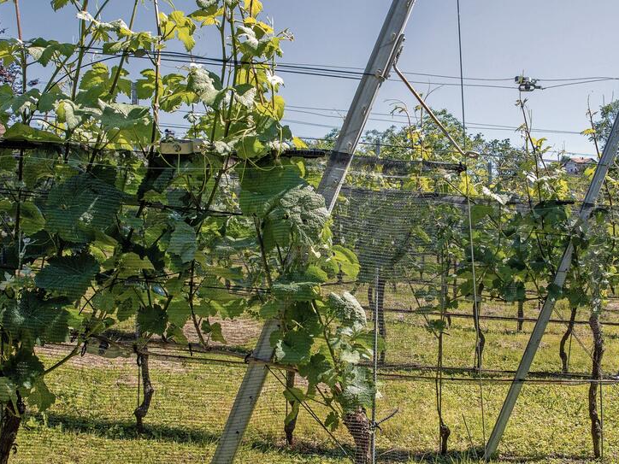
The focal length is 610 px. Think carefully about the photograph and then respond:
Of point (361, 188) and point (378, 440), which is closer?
point (361, 188)

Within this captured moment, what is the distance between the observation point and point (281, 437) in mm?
3631

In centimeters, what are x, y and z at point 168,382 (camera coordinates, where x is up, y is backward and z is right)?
(-105, -430, -98)

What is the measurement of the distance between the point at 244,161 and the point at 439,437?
9.21 feet

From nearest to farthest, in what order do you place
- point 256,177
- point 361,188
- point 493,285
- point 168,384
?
1. point 256,177
2. point 361,188
3. point 493,285
4. point 168,384

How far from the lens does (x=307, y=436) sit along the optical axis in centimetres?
374

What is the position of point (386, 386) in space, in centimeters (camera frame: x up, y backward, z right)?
(-107, -419, 53)

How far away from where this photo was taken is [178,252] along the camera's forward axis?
1.84 metres

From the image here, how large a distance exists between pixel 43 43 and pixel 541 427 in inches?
160

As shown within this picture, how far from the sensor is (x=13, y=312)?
1.96m

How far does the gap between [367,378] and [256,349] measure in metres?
0.39

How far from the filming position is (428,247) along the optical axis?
3.04 meters

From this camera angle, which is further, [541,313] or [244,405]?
[541,313]

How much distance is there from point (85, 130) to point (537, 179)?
2198 mm

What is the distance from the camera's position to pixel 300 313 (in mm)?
2009

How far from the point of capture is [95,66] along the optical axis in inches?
83.5

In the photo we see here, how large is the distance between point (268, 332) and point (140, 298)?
1.46 feet

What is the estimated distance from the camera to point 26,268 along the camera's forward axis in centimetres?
204

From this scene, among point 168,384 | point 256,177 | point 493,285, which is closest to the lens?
point 256,177

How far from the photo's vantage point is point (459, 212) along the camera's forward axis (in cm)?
331

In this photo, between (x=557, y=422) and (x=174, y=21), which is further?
(x=557, y=422)

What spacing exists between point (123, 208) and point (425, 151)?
227 centimetres

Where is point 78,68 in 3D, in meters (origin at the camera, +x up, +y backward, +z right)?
(0.54, -2.05, -0.76)
